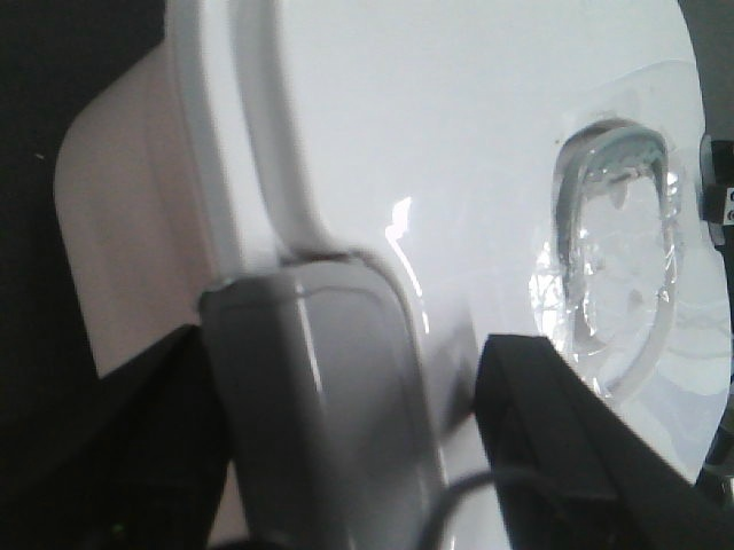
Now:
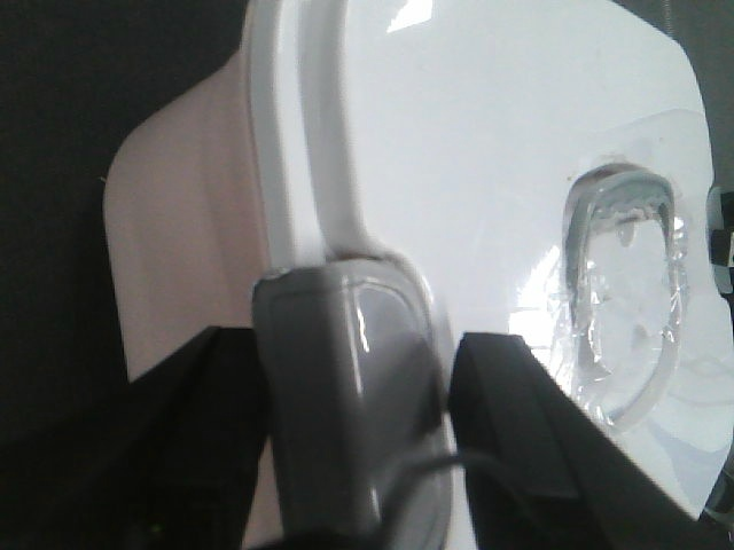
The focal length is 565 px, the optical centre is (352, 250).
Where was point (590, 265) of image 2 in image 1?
[582, 234]
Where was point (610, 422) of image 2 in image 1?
[608, 393]
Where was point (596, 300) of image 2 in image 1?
[590, 271]
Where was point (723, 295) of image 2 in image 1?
[717, 247]
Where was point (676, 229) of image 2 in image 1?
[669, 185]
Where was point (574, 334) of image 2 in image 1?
[567, 309]
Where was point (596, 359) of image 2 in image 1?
[592, 332]
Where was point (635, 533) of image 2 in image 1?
on the gripper
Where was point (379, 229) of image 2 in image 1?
[345, 225]
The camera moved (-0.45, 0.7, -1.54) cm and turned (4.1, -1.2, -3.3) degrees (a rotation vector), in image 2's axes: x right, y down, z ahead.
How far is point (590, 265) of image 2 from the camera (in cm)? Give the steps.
Same point in image 1: (582, 234)
Lens distortion: small
With the camera's turn undone = (582, 234) rotated by (-4.1, 1.2, 3.3) degrees = (596, 288)
Shift in y = 288 - 265 = 23 px
Pixels from centre = 288 - 250 = 38 px
Depth = (focal length * move down - pixels from centre * move ahead) / shift = (565 * 0.7 - 38 * (-1.54)) / 23 = (395.5 - (-58.52)) / 23 = 454.02 / 23 = 19.7 cm
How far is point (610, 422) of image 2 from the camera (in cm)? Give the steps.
Same point in image 1: (608, 393)
Lens distortion: small
With the camera's turn undone = (608, 393) rotated by (-4.1, 1.2, 3.3) degrees = (618, 454)
Shift in y = 454 - 422 = 32 px
Pixels from centre = 454 - 250 = 204 px
Depth = (focal length * move down - pixels from centre * move ahead) / shift = (565 * 0.7 - 204 * (-1.54)) / 32 = (395.5 - (-314.16)) / 32 = 709.66 / 32 = 22.2 cm
